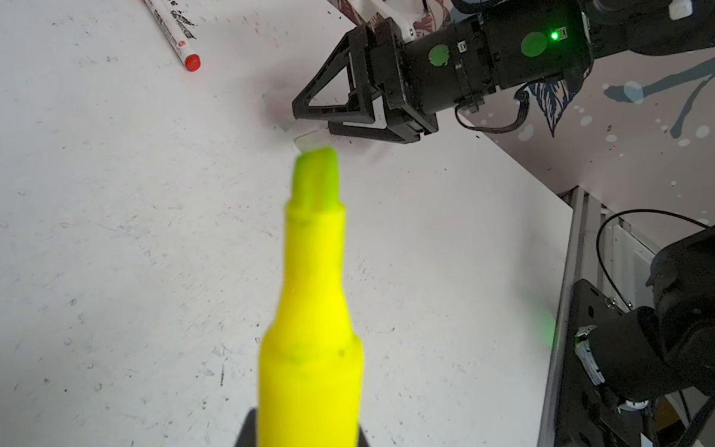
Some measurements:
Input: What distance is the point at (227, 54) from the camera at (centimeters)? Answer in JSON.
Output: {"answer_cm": 41.3}
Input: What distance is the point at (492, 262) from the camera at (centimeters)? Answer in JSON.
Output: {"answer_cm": 44.7}
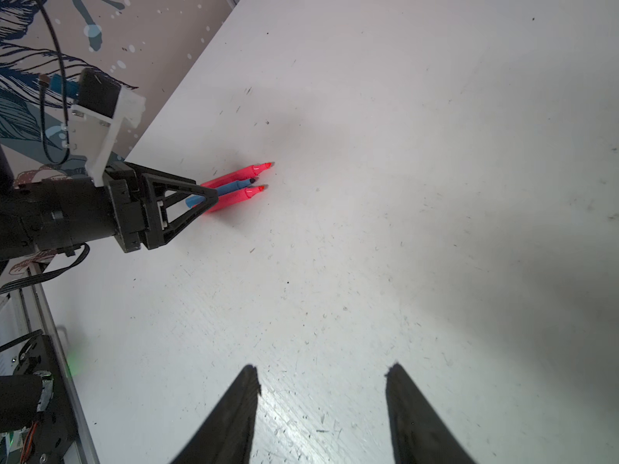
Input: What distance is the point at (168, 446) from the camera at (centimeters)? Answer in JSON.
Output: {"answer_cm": 28.5}
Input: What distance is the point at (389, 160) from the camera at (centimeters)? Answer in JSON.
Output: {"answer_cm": 28.2}
